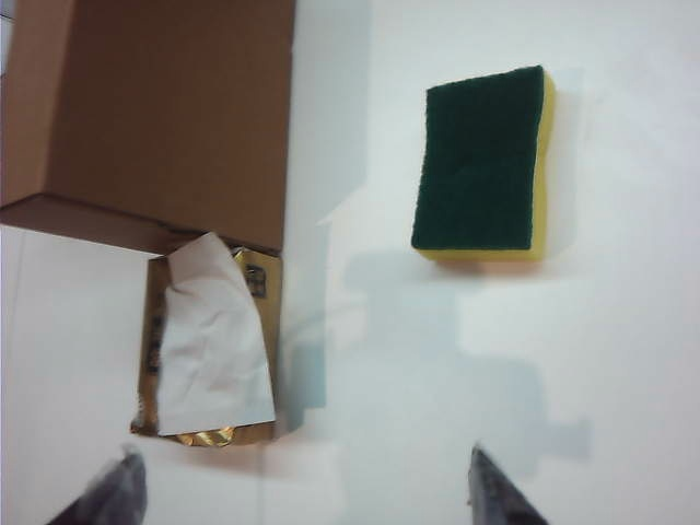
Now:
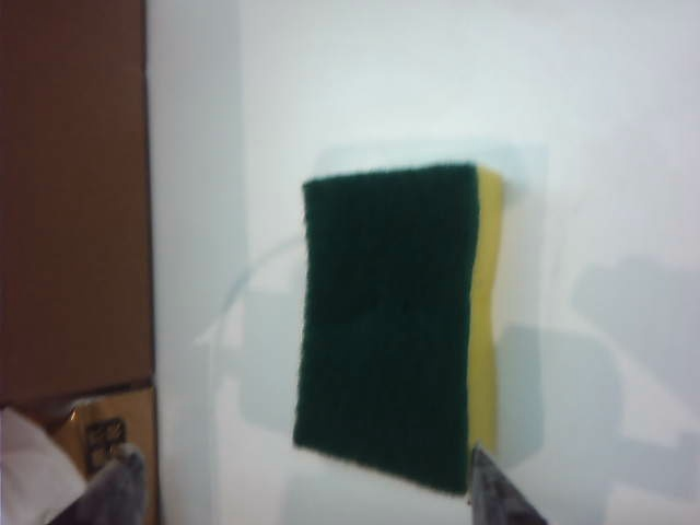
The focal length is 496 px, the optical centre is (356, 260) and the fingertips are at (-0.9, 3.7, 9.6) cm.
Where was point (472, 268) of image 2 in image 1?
[538, 126]
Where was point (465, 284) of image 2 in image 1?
[534, 133]
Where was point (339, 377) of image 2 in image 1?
[445, 202]
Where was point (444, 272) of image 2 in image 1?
[520, 129]
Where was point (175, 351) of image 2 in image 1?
[300, 233]
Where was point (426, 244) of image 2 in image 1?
[509, 115]
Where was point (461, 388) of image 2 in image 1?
[528, 192]
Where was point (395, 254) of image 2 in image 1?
[488, 124]
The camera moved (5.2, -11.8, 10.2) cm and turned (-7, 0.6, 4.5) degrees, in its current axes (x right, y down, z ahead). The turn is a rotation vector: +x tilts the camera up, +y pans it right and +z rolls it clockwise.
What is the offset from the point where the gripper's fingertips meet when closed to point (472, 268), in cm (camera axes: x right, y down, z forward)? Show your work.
Match in image 1: (538, 126)
Lens distortion: small
Corrected for the turn = (538, 126) rotated by (7, -0.6, -4.5) degrees = (526, 45)
Disparity in y = 45 − 268 = -223 px
Pixels from centre = 45 − 260 = -215 px
Depth = (focal length × move down − pixels from centre × move ahead) ÷ disparity = (496 × (-11.8) − (-215) × 10.2) ÷ (-223) = (-5852.8 − (-2193)) ÷ (-223) = -3659.8 ÷ (-223) = 16.4 cm
Right of the camera = (x − centre x) × depth ÷ focal length = (472 − 356) × 16.4 ÷ 496 = 3.8 cm
Down from the camera = (y − centre y) × depth ÷ focal length = (268 − 260) × 16.4 ÷ 496 = 0.3 cm
From the fingertips = (right, down, depth) − fingertips = (3.8, 0.3, 16.4) − (-0.9, 3.7, 9.6) = (4.7, -3.4, 6.8) cm
Between the fingers? no
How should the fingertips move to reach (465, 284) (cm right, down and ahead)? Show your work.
Match in image 1: (534, 133)
Lens distortion: small
Corrected for the turn = (534, 133) rotated by (7, -0.6, -4.5) degrees = (522, 52)
Disparity in y = 52 − 284 = -232 px
Pixels from centre = 52 − 260 = -208 px
Depth = (focal length × move down − pixels from centre × move ahead) ÷ disparity = (496 × (-11.8) − (-208) × 10.2) ÷ (-232) = (-5852.8 − (-2121.6)) ÷ (-232) = -3731.2 ÷ (-232) = 16.1 cm
Right of the camera = (x − centre x) × depth ÷ focal length = (465 − 356) × 16.1 ÷ 496 = 3.5 cm
Down from the camera = (y − centre y) × depth ÷ focal length = (284 − 260) × 16.1 ÷ 496 = 0.8 cm
From the fingertips = (right, down, depth) − fingertips = (3.5, 0.8, 16.1) − (-0.9, 3.7, 9.6) = (4.4, -2.9, 6.5) cm
Between the fingers? no
